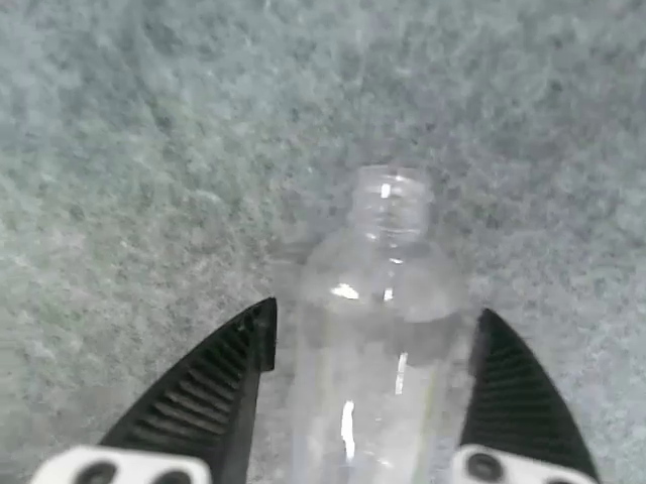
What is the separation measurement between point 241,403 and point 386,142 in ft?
0.255

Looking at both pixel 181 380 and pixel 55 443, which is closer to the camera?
pixel 181 380

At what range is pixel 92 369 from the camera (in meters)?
0.153

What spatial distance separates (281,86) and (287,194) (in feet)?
0.098

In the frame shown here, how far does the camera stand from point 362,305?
137 mm

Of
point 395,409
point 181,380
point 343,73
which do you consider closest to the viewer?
point 181,380

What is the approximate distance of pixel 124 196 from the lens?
132 mm

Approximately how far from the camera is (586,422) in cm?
16.7

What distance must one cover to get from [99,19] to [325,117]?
62 mm

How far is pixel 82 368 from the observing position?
0.153 m

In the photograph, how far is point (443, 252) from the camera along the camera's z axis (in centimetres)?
13.9

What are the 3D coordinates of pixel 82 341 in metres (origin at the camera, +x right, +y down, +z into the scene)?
(-0.081, 0.032, 0.149)

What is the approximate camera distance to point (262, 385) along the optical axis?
154 millimetres

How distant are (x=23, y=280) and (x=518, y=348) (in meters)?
0.144

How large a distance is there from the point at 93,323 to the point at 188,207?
5.2 centimetres

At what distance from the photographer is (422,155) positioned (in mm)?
129

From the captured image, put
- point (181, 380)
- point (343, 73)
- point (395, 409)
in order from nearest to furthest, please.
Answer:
point (181, 380)
point (343, 73)
point (395, 409)

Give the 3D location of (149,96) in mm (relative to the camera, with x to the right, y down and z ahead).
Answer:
(-49, -39, 122)

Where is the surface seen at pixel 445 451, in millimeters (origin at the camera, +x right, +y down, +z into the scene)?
(40, 74, 162)

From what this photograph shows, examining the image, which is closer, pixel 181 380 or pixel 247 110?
pixel 181 380

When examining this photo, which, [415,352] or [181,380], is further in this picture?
[415,352]

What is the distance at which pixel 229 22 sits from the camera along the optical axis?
0.380ft

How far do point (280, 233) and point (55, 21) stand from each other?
0.261 ft
